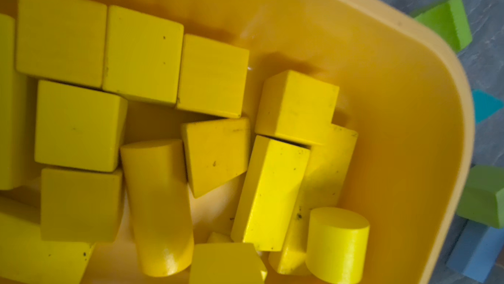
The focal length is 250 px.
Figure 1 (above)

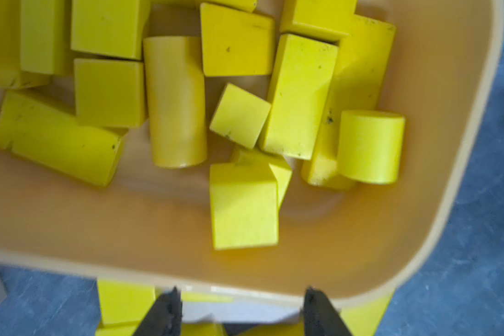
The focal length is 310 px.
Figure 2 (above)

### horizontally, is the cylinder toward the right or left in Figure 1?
right

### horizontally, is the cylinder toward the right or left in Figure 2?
left

